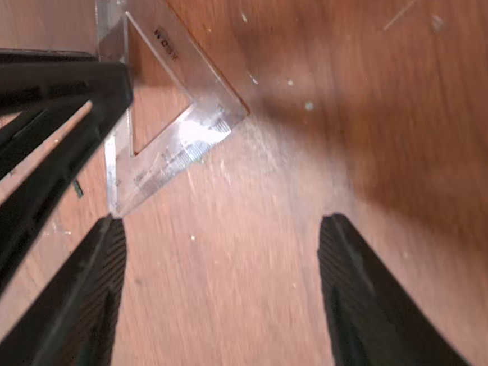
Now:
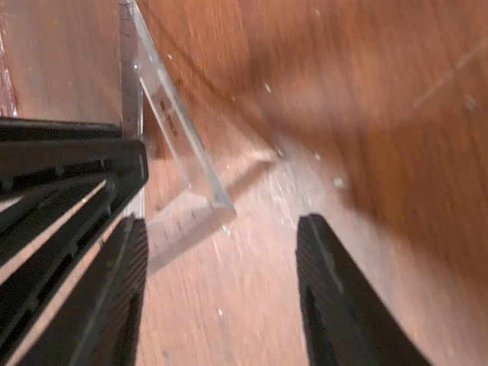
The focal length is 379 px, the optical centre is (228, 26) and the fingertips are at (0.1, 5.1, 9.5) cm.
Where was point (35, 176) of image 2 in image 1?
[18, 94]
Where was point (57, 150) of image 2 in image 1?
[38, 71]
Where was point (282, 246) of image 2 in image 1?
[254, 172]
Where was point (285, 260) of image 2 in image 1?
[257, 185]
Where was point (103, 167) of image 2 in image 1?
[88, 87]
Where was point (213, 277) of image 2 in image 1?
[186, 206]
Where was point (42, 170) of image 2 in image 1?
[25, 88]
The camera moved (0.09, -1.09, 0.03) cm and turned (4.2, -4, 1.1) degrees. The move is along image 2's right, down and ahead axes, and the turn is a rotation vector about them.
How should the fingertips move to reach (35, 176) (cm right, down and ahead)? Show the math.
In image 1: (18, 94)
Lens distortion: small, but non-square pixels can throw off triangulation
Depth ≈ 10.7 cm
Right of the camera ≈ -5.5 cm
Down from the camera ≈ 4.0 cm
From the fingertips = (right, down, depth) − fingertips = (-5.5, 4.0, 10.7) − (0.1, 5.1, 9.5) = (-5.6, -1.1, 1.2) cm
Would the fingertips close on that exact spot? no
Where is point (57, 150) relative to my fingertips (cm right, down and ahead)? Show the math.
In image 1: (38, 71)
Lens distortion: small, but non-square pixels can throw off triangulation
Depth ≈ 11.0 cm
Right of the camera ≈ -4.9 cm
Down from the camera ≈ 3.4 cm
From the fingertips = (right, down, depth) − fingertips = (-4.9, 3.4, 11.0) − (0.1, 5.1, 9.5) = (-5.0, -1.7, 1.5) cm
Would the fingertips close on that exact spot? no
